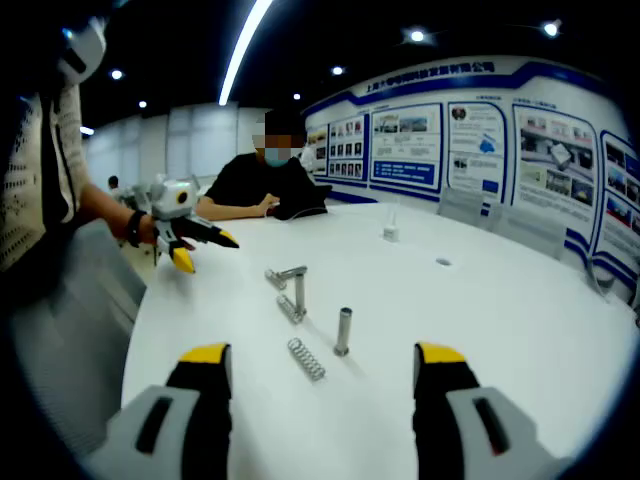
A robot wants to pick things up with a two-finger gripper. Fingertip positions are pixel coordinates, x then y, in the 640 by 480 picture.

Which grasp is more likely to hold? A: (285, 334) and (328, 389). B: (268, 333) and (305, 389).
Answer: A

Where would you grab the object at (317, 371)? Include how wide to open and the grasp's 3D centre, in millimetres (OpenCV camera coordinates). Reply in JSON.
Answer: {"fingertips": [[286, 338], [331, 382]], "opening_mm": 76, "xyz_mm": [-17, 113, 192]}

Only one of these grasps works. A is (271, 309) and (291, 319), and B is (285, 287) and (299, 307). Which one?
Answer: B

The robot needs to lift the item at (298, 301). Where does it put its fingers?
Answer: [[286, 286], [308, 307]]

